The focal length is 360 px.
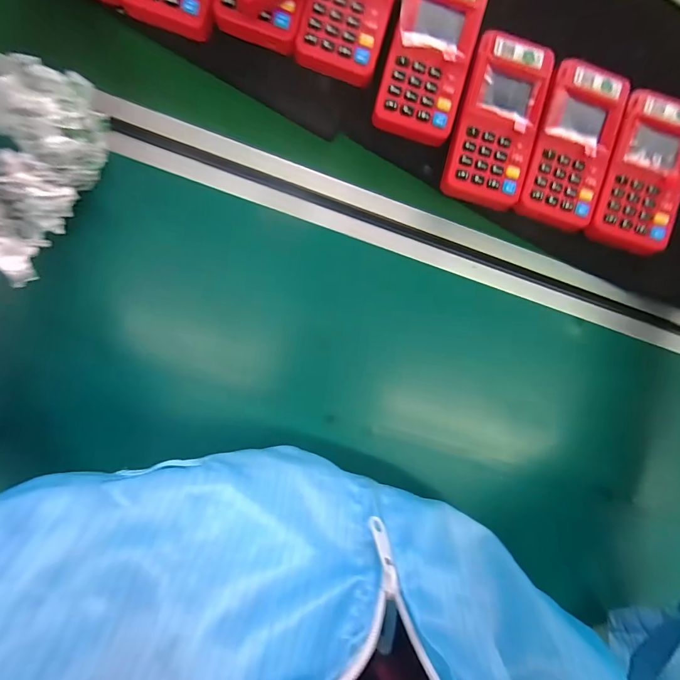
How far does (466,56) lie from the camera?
0.880 ft

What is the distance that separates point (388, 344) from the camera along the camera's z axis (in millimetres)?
529

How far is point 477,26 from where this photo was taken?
0.270m

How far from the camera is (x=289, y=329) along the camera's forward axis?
524 millimetres

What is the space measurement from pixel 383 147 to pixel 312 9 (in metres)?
0.105

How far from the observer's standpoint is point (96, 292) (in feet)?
1.156

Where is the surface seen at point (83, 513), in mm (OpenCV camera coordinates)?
(-104, 70, 144)

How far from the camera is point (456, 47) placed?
270 millimetres

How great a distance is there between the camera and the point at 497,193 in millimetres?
278

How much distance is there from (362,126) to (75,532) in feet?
1.012

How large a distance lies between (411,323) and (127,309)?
0.359 metres

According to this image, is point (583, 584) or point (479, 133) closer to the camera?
point (479, 133)

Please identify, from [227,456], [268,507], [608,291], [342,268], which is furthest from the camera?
[342,268]

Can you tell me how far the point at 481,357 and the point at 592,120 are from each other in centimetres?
26.8

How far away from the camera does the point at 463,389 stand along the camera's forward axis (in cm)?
47.5

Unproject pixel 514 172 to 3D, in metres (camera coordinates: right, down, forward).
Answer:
(0.135, -0.130, 0.276)

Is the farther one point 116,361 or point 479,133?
point 116,361

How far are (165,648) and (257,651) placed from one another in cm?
3.5

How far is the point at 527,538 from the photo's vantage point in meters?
0.384

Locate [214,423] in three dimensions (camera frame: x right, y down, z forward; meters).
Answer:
(-0.164, 0.109, 0.465)

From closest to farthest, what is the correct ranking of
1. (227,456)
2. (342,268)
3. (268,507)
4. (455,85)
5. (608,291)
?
(268,507) → (227,456) → (455,85) → (608,291) → (342,268)

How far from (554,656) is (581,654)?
12 millimetres

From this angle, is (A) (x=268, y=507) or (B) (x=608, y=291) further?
(B) (x=608, y=291)
